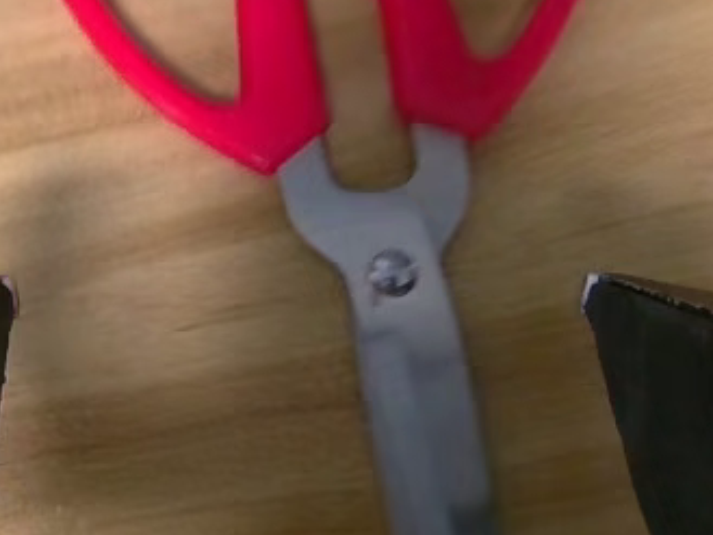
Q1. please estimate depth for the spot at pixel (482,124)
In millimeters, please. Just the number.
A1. 122

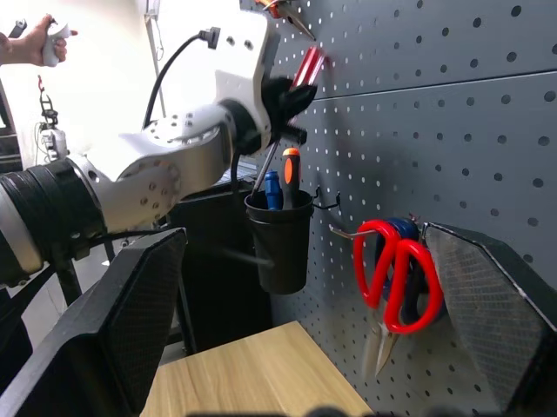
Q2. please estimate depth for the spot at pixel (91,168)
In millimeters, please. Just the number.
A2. 223

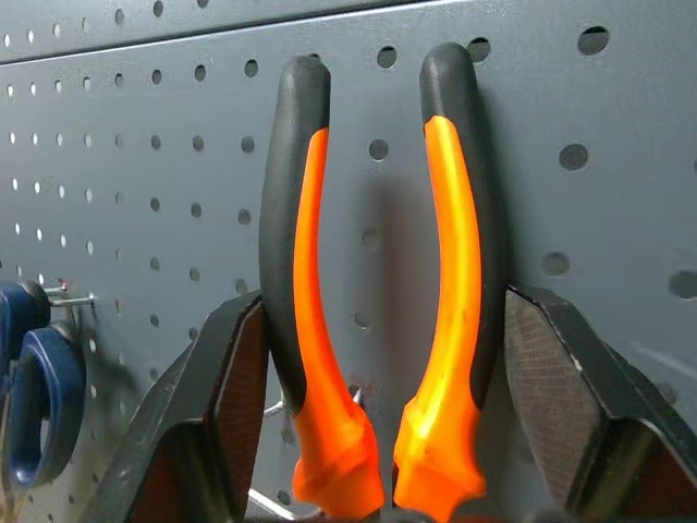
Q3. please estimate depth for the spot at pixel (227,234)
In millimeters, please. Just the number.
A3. 149

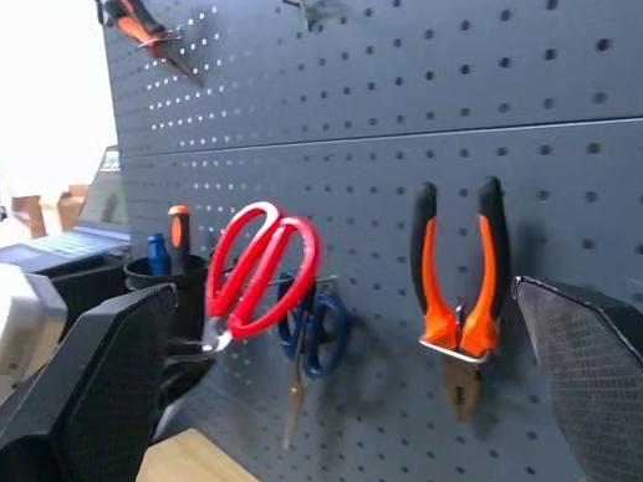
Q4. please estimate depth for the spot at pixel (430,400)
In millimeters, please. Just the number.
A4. 339

